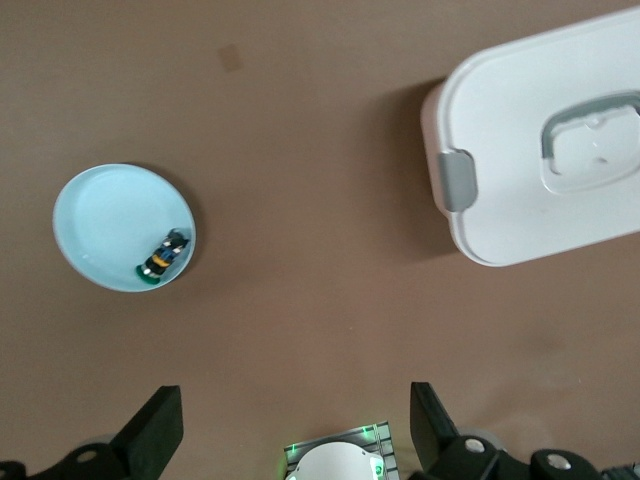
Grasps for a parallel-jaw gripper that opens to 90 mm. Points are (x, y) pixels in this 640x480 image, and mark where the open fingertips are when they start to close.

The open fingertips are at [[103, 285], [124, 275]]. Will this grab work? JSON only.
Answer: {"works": false, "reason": "slips"}

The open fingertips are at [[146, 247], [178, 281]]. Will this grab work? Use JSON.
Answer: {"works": true}

